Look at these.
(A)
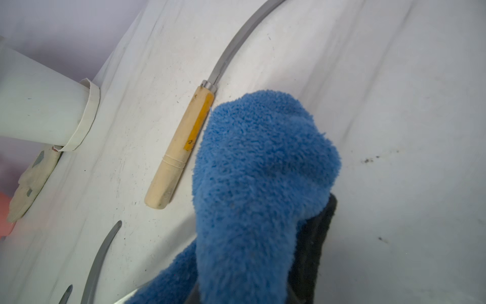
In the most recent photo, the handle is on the left.
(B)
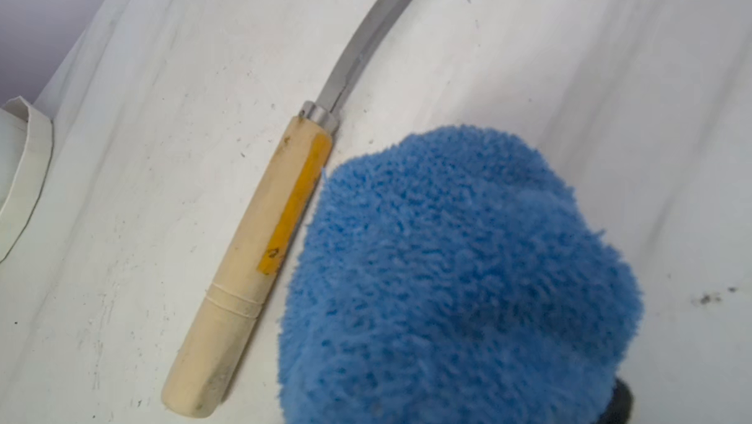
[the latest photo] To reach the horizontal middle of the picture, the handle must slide right.
